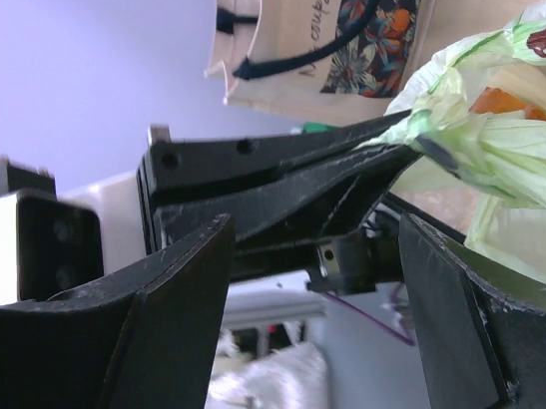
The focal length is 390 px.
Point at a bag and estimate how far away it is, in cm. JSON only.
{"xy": [316, 10], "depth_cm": 41.2}
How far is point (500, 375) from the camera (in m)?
0.07
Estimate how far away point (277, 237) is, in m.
0.18
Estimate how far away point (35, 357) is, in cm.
5.1
